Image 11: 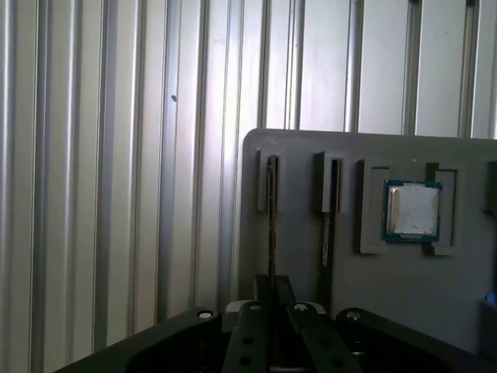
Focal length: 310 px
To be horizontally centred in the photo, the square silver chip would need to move left.
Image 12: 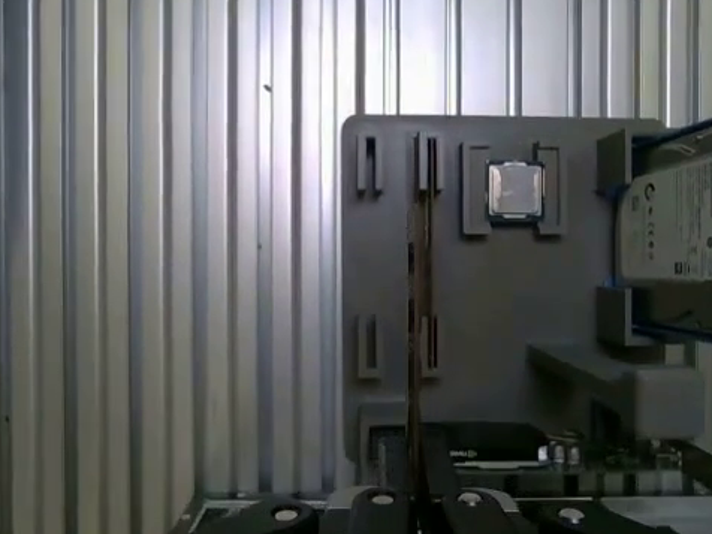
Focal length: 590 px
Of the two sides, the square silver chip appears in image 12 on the right.
